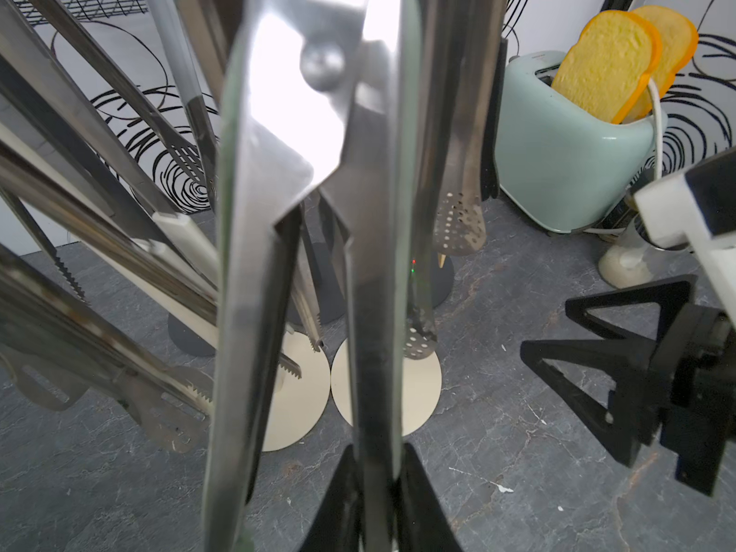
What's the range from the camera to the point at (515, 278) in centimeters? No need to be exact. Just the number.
45
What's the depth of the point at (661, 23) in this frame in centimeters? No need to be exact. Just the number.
33
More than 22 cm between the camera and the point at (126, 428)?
yes
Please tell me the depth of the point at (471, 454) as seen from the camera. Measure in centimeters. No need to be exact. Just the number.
34
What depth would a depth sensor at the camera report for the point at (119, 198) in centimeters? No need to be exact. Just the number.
12
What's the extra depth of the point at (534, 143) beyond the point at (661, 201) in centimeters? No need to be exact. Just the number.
29
